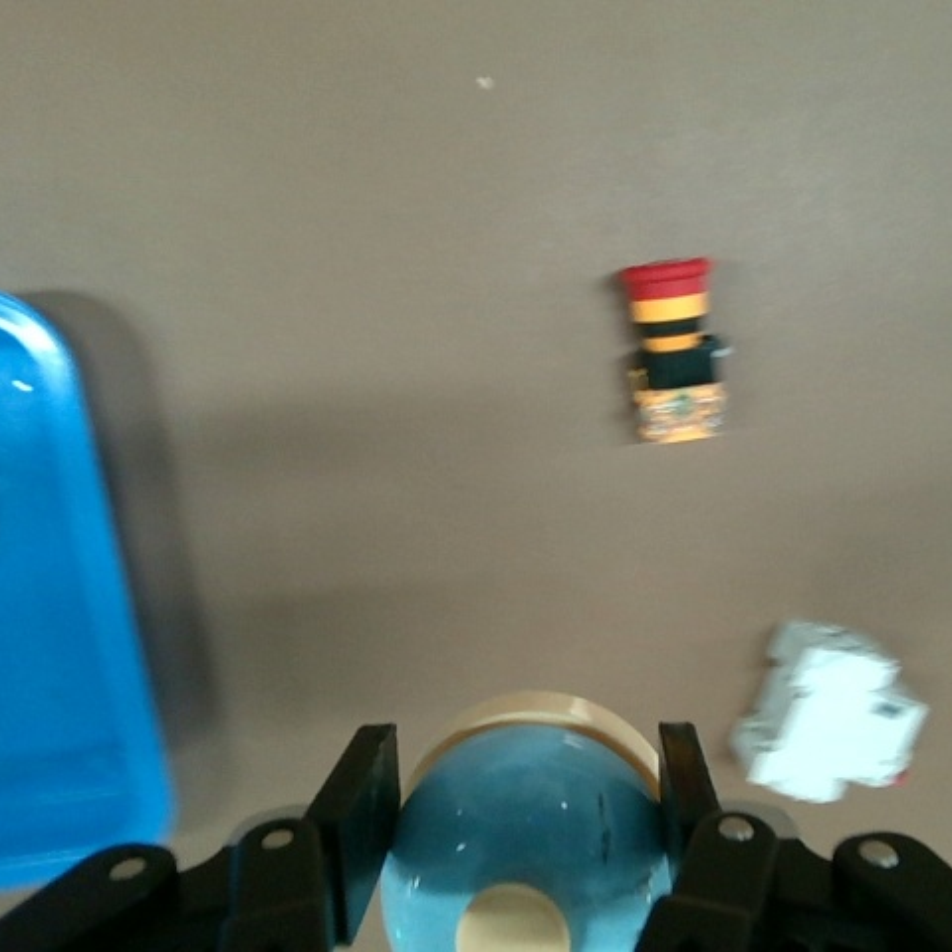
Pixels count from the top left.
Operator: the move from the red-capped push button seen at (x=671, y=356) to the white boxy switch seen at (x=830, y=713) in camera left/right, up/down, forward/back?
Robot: Right 79 millimetres, down 163 millimetres, forward 34 millimetres
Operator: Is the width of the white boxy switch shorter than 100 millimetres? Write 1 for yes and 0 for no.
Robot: 1
